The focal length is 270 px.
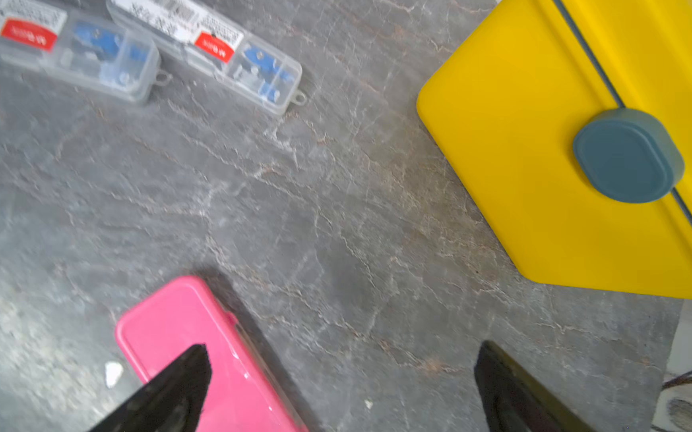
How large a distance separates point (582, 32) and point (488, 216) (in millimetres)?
145

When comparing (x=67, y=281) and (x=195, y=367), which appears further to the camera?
(x=67, y=281)

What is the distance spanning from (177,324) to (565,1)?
25.3cm

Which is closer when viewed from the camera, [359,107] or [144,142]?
[144,142]

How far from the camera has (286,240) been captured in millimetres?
195

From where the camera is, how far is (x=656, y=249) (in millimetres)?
159

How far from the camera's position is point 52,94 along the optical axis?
16.1 centimetres

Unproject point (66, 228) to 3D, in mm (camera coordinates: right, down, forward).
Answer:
(-167, 7, 155)

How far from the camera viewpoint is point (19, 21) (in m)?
0.146

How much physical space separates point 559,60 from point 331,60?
0.527 feet

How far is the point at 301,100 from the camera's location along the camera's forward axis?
21.5 cm

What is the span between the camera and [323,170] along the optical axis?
0.213 m

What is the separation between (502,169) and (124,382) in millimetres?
278

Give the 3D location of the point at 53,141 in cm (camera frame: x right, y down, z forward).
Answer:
(-18.0, -4.3, 15.8)

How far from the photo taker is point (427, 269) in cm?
22.9

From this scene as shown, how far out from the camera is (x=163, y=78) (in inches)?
7.20

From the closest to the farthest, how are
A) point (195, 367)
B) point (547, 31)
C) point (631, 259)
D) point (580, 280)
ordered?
point (195, 367), point (547, 31), point (631, 259), point (580, 280)
